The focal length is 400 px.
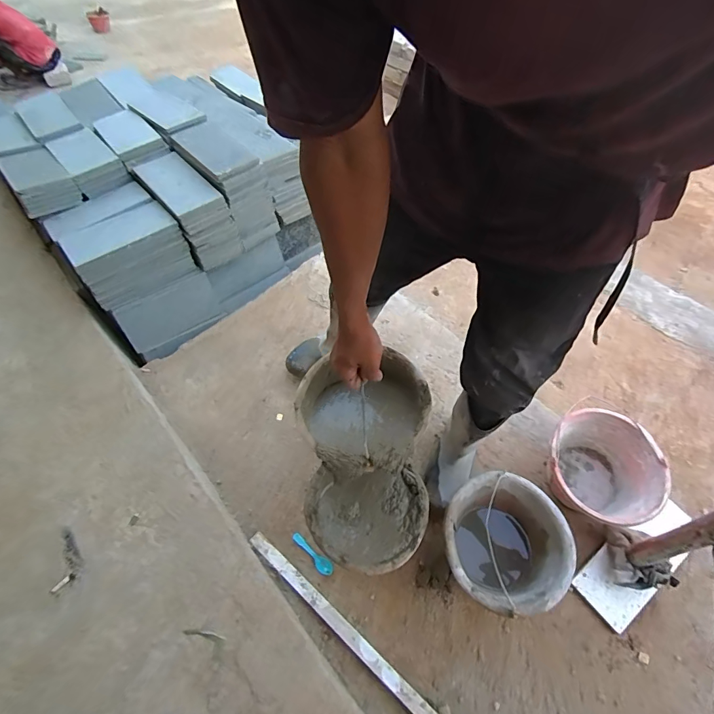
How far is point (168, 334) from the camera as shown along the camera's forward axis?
4.330ft

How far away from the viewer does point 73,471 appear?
0.964 meters

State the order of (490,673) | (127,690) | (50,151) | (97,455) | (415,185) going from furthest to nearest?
(50,151) → (97,455) → (490,673) → (127,690) → (415,185)

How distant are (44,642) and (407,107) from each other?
3.750ft

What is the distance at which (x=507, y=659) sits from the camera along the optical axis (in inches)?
32.94

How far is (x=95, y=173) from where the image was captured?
4.147ft

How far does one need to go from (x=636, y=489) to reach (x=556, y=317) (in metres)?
0.626

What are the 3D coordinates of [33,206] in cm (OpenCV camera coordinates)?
(-93.2, -43.2, 116.0)

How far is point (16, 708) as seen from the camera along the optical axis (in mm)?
737

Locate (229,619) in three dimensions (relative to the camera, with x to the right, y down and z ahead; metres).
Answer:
(-0.256, 0.527, 0.810)

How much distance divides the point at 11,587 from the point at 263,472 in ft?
1.809

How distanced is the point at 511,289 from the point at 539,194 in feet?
0.432

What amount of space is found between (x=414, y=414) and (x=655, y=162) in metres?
0.545

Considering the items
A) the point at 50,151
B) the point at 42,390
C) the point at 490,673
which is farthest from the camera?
the point at 50,151

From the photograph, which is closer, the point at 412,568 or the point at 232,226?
the point at 412,568

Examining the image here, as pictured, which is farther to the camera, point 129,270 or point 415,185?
point 129,270

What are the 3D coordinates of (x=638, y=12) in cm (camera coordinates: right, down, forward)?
(15.8, -19.3, 22.6)

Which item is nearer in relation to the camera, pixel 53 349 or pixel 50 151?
pixel 53 349

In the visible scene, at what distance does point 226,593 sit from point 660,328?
4.946 ft

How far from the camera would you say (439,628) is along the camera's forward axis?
2.841 ft

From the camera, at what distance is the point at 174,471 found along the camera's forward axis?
97.3 cm

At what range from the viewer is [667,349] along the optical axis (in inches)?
51.69

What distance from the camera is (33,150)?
4.211 ft
